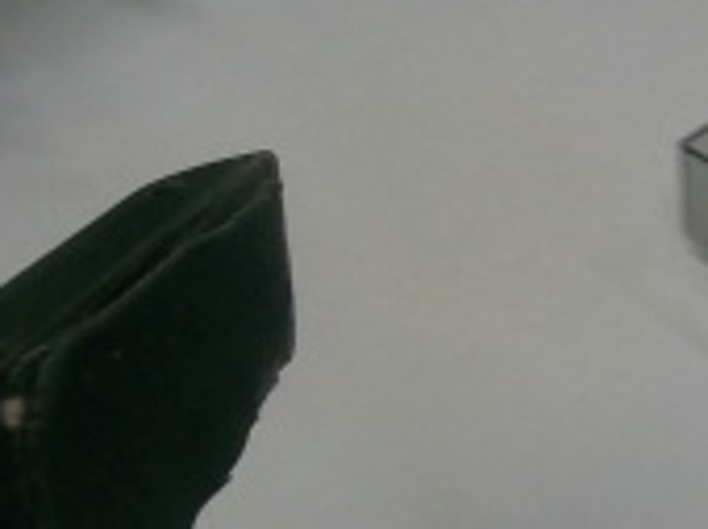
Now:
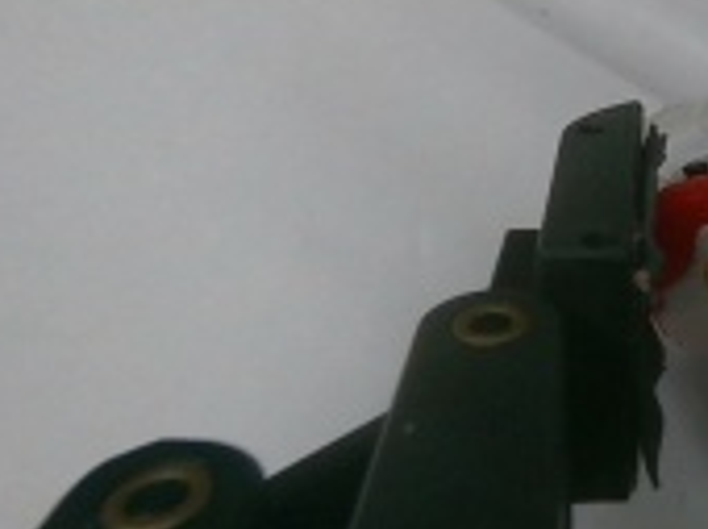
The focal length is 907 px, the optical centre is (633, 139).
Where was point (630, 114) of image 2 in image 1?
out of view
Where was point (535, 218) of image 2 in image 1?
out of view
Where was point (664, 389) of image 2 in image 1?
out of view
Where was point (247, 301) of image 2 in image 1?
out of view
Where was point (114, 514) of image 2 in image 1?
on the gripper
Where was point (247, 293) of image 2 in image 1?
out of view
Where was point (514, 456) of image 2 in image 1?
on the gripper
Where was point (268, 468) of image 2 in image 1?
out of view
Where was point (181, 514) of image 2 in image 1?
on the gripper
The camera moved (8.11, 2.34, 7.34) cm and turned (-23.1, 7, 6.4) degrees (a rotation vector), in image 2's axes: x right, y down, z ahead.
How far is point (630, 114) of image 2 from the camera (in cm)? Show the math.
Match in image 1: out of view, so can't triangulate
Depth ≈ 9.8 cm
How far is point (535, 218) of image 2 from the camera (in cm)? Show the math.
Match in image 1: out of view, so can't triangulate
Depth ≈ 13.0 cm
